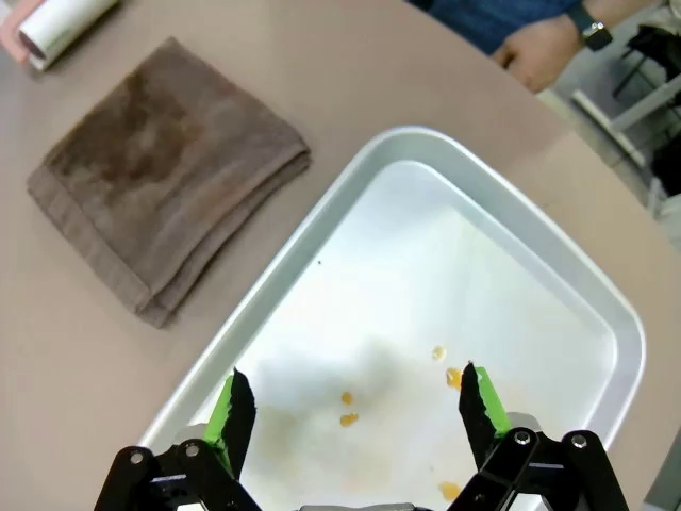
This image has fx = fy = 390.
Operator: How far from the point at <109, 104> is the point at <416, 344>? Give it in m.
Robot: 0.288 m
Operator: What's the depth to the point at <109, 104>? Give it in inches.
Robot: 9.6 in
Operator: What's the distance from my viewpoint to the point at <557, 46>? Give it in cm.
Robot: 34.4 cm
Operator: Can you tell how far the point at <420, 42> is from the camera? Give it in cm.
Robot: 30.0 cm
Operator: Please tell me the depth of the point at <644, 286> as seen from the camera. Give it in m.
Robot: 0.290 m
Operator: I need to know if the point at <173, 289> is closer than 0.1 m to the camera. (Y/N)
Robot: N
